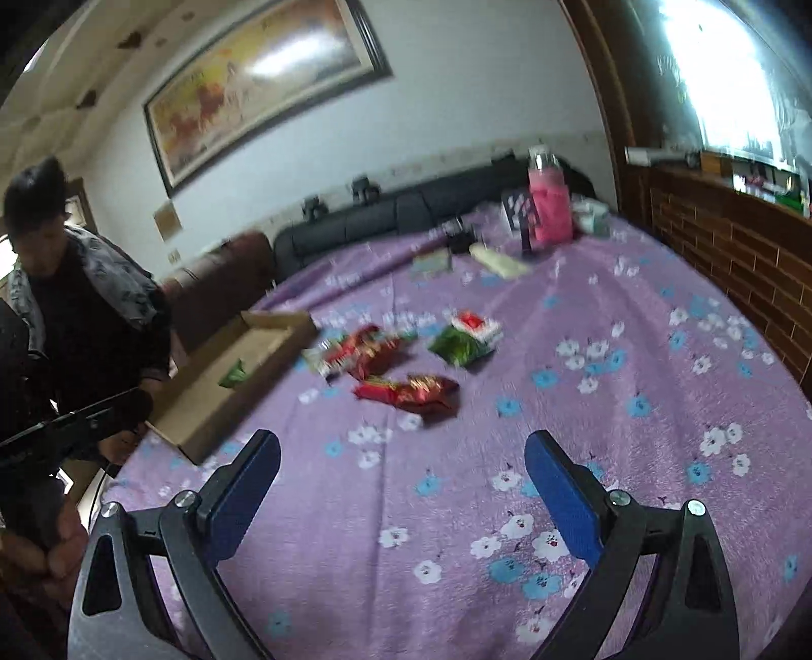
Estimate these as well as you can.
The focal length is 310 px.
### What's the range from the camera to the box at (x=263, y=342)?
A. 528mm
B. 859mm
A.

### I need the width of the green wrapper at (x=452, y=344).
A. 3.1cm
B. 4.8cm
B.

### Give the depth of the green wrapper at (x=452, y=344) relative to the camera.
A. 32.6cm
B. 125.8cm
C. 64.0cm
A.

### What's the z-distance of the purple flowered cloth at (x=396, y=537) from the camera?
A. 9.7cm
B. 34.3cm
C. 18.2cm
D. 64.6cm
C.

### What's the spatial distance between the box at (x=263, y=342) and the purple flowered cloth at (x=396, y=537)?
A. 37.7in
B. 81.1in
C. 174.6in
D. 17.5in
D.

